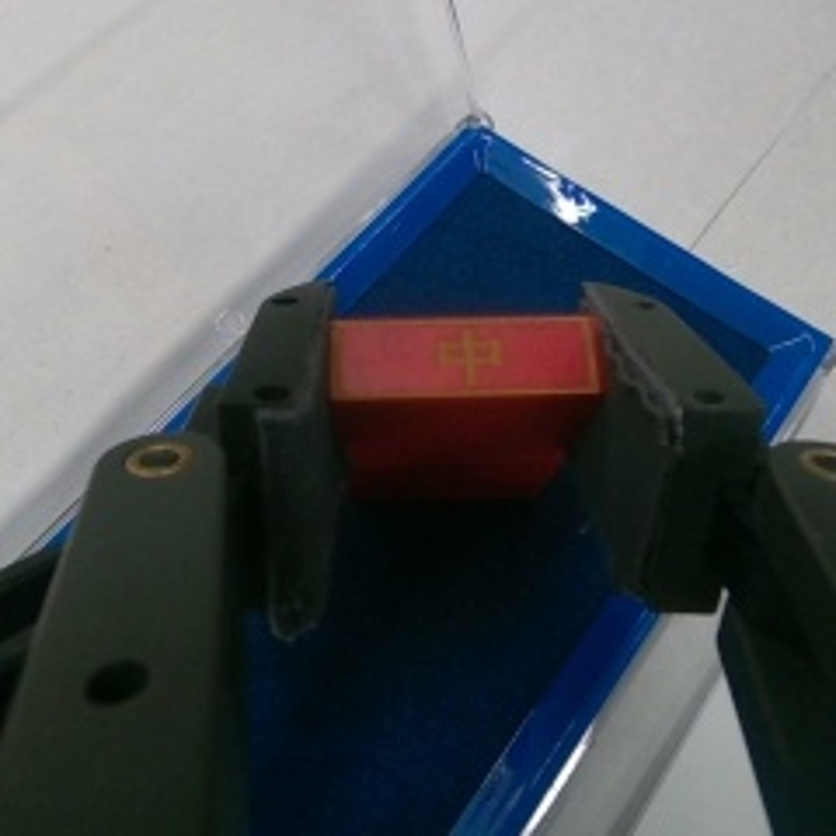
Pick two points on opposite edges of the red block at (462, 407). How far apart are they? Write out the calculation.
Actual span ≈ 2.9 cm
Edge pixels: (336, 407), (597, 407)
Span in the image = 597 - 336 = 261 px
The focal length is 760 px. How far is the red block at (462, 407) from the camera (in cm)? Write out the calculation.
Depth = focal length * actual span / span in the image = 760 * 2.9 / 261 = 8.4 cm
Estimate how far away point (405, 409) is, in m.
0.082
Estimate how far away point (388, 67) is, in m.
0.183
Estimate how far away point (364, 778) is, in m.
0.108
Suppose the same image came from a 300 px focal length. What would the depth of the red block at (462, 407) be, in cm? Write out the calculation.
Depth = focal length * actual span / span in the image = 300 * 2.9 / 261 = 3.3 cm
